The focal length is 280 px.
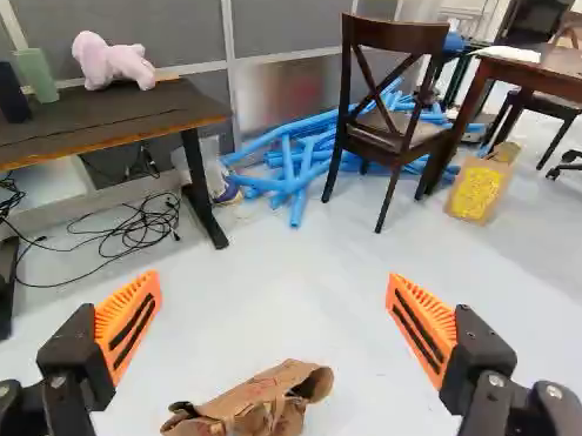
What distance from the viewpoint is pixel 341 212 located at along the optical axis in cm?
158.5

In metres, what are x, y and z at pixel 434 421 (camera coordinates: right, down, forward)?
(0.426, 0.608, 0.850)

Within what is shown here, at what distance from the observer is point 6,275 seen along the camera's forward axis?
1120mm

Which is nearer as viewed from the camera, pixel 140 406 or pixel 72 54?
pixel 140 406

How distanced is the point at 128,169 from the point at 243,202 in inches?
25.12

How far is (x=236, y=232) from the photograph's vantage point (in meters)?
1.431

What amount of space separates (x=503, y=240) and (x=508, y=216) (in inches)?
9.33

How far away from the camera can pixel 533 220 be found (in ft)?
5.284

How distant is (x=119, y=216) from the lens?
148.1cm

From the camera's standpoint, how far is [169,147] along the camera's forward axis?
1.507 meters

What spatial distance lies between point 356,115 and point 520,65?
23.28 inches

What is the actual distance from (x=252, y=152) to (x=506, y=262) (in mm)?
1470

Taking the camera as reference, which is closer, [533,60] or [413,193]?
[533,60]

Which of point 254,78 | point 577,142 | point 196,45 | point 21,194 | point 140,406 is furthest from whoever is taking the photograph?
point 577,142

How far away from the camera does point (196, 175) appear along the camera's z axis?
1.233m

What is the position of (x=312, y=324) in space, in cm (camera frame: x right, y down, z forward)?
(7.7, 40.6, 106.5)

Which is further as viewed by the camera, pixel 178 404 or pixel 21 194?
pixel 21 194

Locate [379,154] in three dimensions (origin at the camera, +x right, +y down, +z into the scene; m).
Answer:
(0.395, -0.286, 1.298)

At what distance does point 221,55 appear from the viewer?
1.412 metres

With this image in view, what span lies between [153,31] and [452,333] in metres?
1.531

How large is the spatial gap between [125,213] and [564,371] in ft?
6.583

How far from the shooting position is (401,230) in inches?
58.77

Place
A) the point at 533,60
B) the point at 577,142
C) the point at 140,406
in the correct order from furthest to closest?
the point at 577,142
the point at 533,60
the point at 140,406
